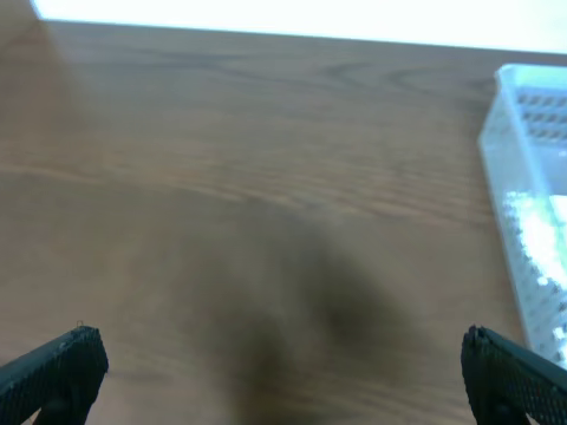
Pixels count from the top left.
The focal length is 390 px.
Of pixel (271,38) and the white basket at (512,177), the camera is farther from pixel (271,38).
